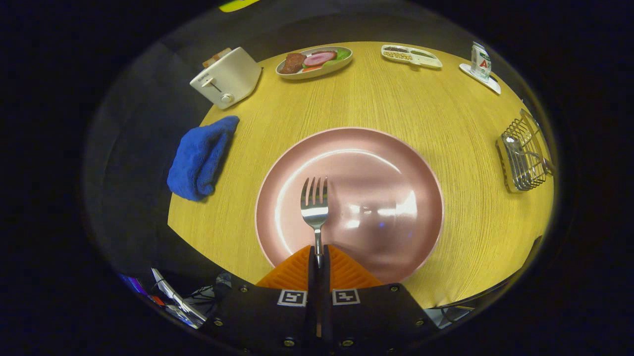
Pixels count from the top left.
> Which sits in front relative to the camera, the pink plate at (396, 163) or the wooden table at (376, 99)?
the pink plate
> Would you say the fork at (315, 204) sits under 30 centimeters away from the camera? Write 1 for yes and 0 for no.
1
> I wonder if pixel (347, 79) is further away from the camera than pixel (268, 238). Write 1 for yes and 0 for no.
1
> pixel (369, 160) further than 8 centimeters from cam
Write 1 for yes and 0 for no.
1
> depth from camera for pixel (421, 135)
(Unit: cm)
17.7 centimeters
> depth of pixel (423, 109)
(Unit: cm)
18.8 centimeters
